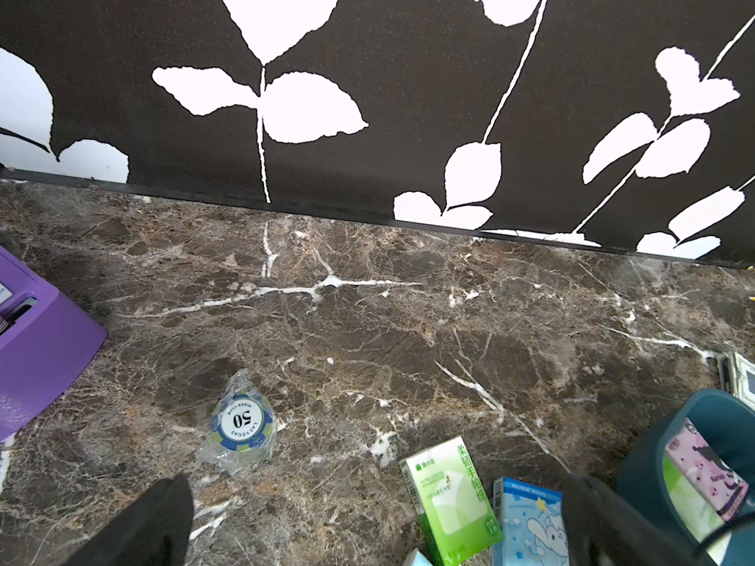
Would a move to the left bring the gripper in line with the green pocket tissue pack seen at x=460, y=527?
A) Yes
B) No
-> B)
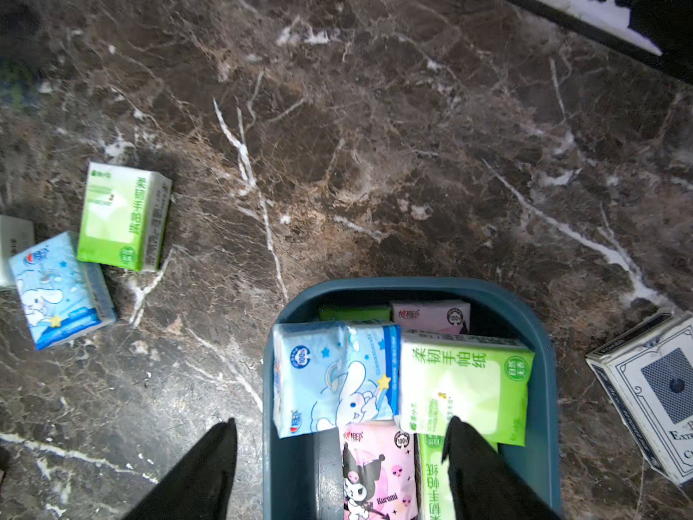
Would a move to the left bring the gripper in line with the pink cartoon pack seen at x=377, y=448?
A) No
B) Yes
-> A)
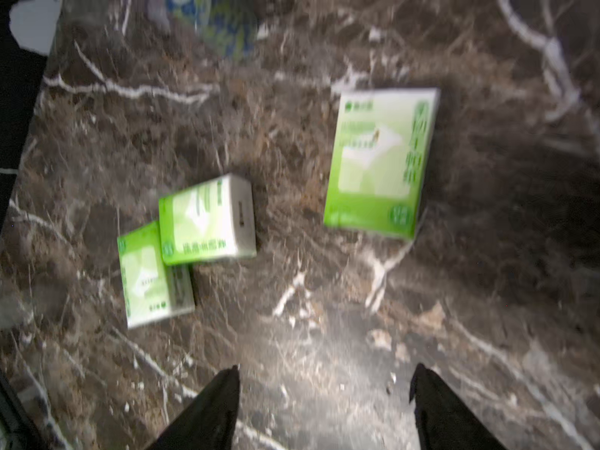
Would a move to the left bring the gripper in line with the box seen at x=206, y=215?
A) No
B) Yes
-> B)
